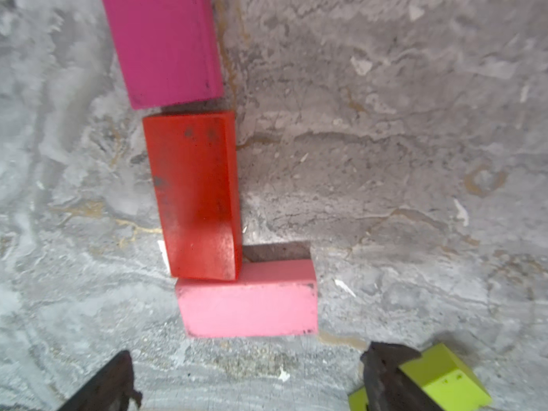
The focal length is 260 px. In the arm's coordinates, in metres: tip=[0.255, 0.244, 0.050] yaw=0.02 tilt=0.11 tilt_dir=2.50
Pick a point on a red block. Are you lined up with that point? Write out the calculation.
Red block: at (194, 193)
Going straight down, the gripper lands at: (256, 321)
Error right in the image ≈ -0.023 m
Error up in the image ≈ 0.054 m
Image right, in the arm's axes = (cos(yaw), sin(yaw)) = (cos(0.02), sin(0.02)) = (1.000, 0.020)
Image up, in the arm's axes = (-sin(yaw), cos(yaw)) = (-0.020, 1.000)
Move = error right · image right + error up · image up = -0.023 · (1.000, 0.020) + 0.054 · (-0.020, 1.000) = (-0.024, 0.054) m
New position = tip + move = (0.255, 0.244) + (-0.024, 0.054) = (0.231, 0.298) m
Distance to move = √((-0.024)² + 0.054²) = 0.059 m
Lined up (within 0.02 m)? 0.059 ≥ 0.02, so no
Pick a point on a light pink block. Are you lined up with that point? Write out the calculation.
Light pink block: at (247, 306)
Going straight down, the gripper lands at: (256, 321)
Error right in the image ≈ -0.004 m
Error up in the image ≈ 0.008 m
Image right, in the arm's axes = (cos(yaw), sin(yaw)) = (cos(0.02), sin(0.02)) = (1.000, 0.020)
Image up, in the arm's axes = (-sin(yaw), cos(yaw)) = (-0.020, 1.000)
Move = error right · image right + error up · image up = -0.004 · (1.000, 0.020) + 0.008 · (-0.020, 1.000) = (-0.004, 0.008) m
New position = tip + move = (0.255, 0.244) + (-0.004, 0.008) = (0.251, 0.252) m
Distance to move = √((-0.004)² + 0.008²) = 0.009 m
Lined up (within 0.02 m)? 0.009 < 0.02, so yes
